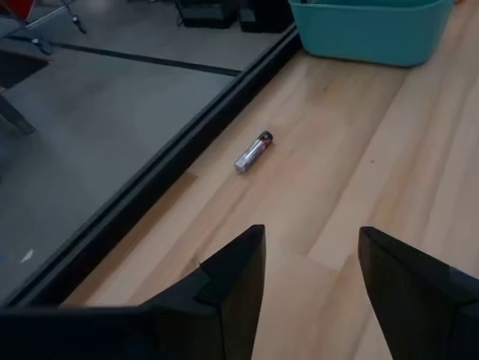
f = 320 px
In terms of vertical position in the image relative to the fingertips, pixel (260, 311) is further down.
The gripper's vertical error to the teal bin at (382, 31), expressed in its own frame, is 85 mm up.
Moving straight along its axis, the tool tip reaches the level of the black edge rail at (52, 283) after 74 mm.
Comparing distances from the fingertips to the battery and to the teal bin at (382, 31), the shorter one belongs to the battery.
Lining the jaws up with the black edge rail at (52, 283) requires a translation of 158 mm left and 75 mm down.
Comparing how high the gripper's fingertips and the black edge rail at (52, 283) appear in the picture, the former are higher.
